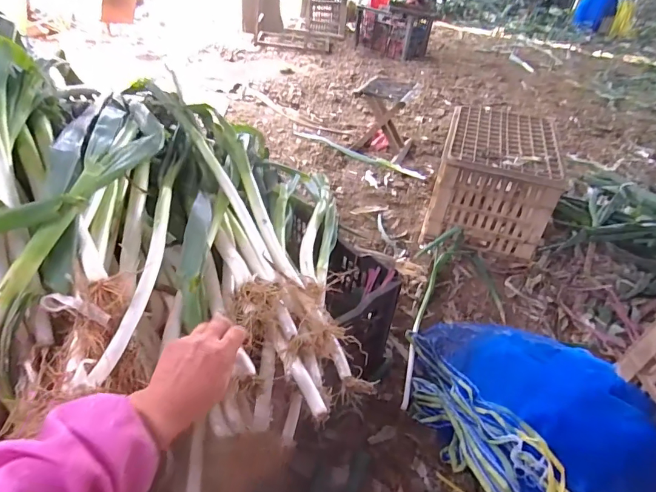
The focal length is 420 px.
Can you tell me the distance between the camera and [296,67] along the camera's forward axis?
2.626m

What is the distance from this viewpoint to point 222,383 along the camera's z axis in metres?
0.451

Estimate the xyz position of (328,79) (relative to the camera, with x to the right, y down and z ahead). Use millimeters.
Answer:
(2, -986, 2475)

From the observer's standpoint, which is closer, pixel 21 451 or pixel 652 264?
pixel 21 451

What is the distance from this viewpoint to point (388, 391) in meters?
0.893

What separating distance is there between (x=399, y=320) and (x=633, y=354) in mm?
501

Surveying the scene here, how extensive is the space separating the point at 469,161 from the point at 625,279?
59.3cm

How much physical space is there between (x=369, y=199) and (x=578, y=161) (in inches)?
42.49

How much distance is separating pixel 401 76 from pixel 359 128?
87.9cm

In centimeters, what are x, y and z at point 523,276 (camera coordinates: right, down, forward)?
(56.1, 8.8, 119.9)

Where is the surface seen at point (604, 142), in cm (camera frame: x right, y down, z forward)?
(137.9, -51.9, 208.6)

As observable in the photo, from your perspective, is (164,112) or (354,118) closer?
(164,112)

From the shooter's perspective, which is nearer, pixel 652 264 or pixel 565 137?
pixel 652 264

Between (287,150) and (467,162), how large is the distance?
846mm

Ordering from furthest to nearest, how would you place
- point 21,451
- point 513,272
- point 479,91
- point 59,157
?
point 479,91
point 513,272
point 59,157
point 21,451

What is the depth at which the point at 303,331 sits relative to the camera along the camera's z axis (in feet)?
2.100

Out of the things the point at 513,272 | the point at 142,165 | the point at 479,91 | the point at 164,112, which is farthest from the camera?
the point at 479,91

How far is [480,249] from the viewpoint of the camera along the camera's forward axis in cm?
127.7

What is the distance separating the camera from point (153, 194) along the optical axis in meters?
0.717

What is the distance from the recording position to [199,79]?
2.328m

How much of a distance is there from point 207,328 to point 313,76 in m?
2.309

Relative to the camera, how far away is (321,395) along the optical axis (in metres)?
0.561

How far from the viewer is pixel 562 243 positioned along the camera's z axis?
4.337 ft
